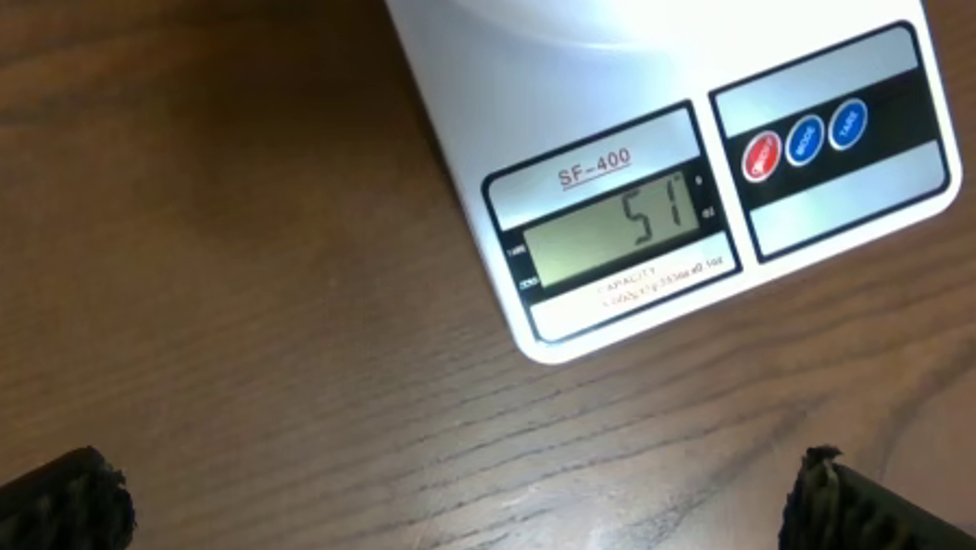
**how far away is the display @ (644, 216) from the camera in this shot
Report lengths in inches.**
About 8.4 inches from the camera.

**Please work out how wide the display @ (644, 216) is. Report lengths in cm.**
That'd be about 1.9 centimetres.

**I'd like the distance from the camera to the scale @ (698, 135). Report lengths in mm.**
The camera is 210 millimetres from the scale @ (698, 135).

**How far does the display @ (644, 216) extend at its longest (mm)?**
Probably 51 millimetres.

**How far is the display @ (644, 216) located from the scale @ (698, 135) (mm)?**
roughly 29 millimetres

